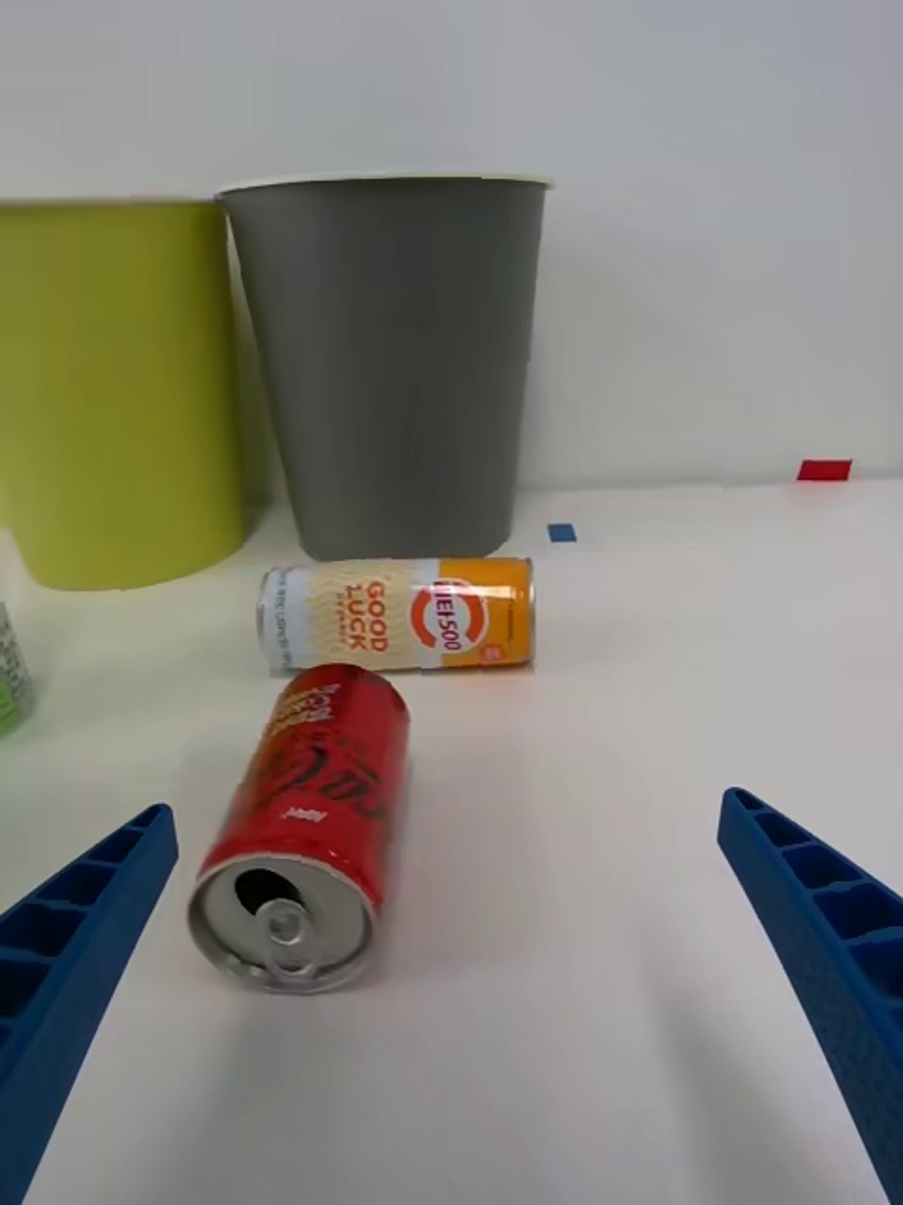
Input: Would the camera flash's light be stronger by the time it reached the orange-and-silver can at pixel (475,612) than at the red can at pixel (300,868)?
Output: no
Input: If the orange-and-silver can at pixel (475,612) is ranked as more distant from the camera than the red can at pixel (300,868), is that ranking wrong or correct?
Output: correct
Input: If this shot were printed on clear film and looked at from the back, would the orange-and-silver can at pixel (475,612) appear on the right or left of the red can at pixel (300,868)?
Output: left
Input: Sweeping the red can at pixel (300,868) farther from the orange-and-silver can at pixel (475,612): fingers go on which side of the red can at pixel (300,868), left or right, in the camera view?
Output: right
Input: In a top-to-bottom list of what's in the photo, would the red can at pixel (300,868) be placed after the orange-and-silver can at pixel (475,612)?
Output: yes
